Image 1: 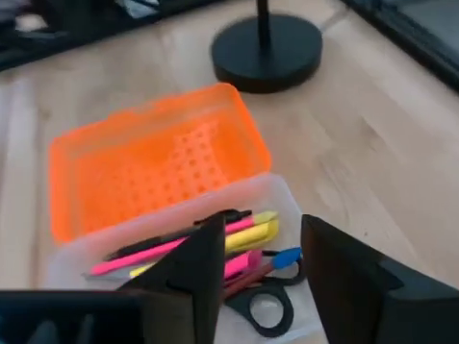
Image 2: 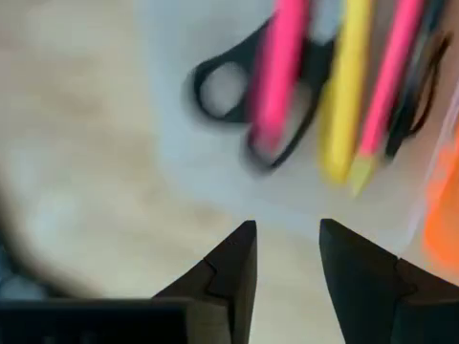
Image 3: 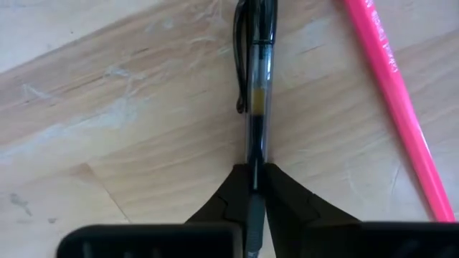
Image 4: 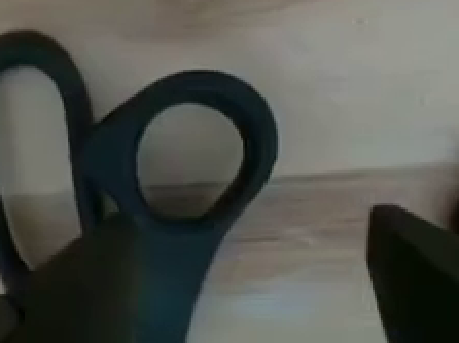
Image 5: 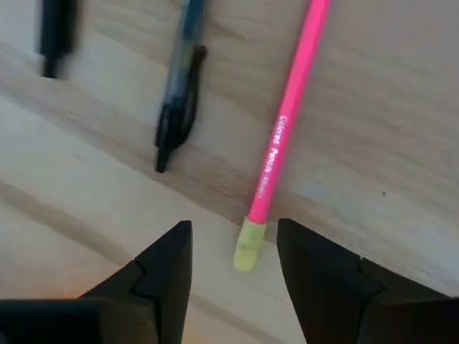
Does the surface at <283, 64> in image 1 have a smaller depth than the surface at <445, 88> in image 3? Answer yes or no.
No
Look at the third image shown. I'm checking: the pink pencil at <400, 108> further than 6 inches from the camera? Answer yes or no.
No
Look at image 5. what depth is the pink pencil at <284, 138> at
5.3 inches
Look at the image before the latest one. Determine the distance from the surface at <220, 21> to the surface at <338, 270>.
2.7 inches
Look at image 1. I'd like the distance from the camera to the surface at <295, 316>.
9.1 inches
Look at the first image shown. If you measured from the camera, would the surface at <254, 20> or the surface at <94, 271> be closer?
The surface at <94, 271>
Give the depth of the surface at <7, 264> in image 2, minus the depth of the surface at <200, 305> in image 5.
12.4 inches
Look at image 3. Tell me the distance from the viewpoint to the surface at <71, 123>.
3.7 inches
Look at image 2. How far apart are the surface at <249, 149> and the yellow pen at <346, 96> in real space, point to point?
2.5 inches
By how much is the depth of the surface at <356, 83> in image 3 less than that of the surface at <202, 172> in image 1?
9.9 inches
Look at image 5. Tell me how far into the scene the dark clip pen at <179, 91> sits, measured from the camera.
5.2 inches
